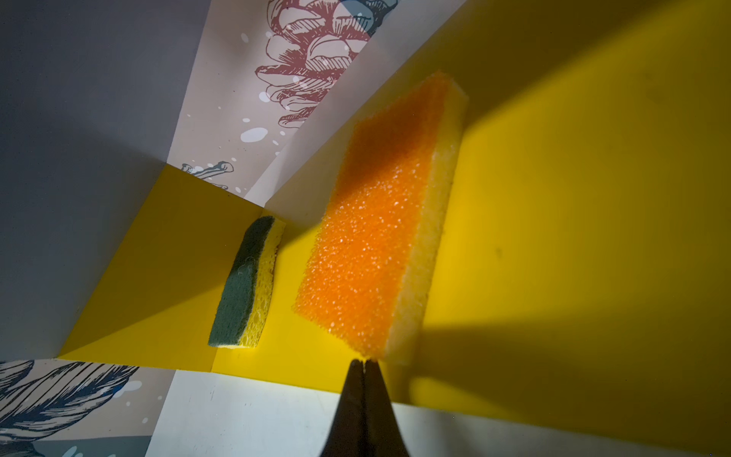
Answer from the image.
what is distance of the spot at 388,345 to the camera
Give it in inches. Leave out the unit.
3.5
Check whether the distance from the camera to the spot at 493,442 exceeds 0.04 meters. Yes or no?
Yes.
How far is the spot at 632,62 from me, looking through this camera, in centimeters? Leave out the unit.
7.3
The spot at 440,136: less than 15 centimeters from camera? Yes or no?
Yes.
